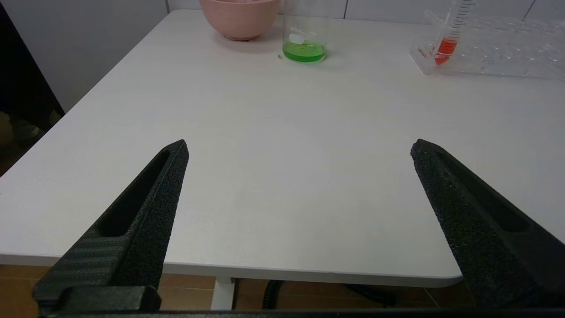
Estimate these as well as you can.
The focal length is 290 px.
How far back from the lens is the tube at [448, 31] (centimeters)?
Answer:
43.1
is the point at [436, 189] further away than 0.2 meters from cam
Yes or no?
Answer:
No
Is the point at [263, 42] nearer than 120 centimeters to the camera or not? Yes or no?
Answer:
Yes
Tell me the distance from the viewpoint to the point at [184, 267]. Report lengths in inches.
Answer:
8.7
